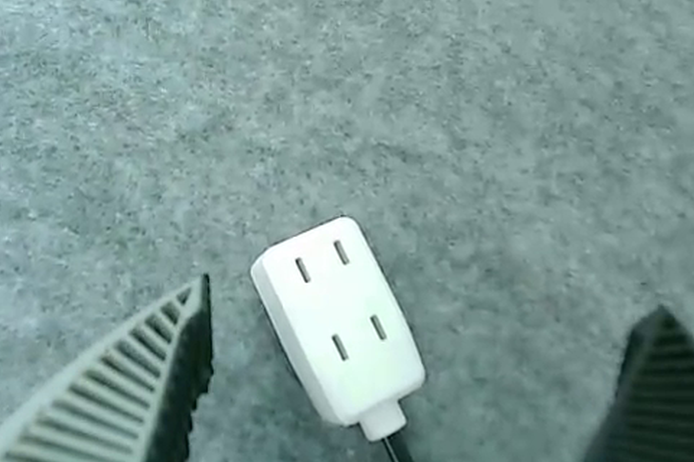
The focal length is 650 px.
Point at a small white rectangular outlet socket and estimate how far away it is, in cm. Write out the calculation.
Location: (336, 321)
Endpoints: (297, 235), (392, 433)
Span in the image = √((392 - 297)² + (433 - 235)²) = 220 px
True span ≈ 4.8 cm
Distance from the camera = focal length × true span / span in the image = 650 × 4.8 / 220 = 14.2 cm
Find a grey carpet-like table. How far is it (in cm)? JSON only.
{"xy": [110, 48], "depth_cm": 16.3}
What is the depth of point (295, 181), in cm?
16.4
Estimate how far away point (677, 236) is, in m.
0.18
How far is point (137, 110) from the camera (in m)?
0.16
